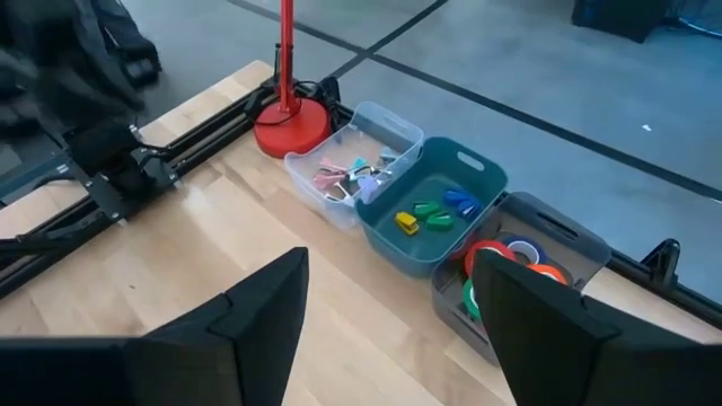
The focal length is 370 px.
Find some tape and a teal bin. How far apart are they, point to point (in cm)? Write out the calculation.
Tape: at (522, 246), depth ≈ 51.0 cm
Teal bin: at (449, 167), depth ≈ 59.7 cm
Gap in the image plane ≈ 14.4 cm
Depth gap = 59.7 - 51.0 = 8.7 cm
Total distance = sqrt(gap in the image plane^2 + depth gap^2) = sqrt(14.4^2 + 8.7^2) = 16.8 cm
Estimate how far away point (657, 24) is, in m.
2.288
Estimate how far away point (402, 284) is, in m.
0.516
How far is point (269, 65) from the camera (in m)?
0.870
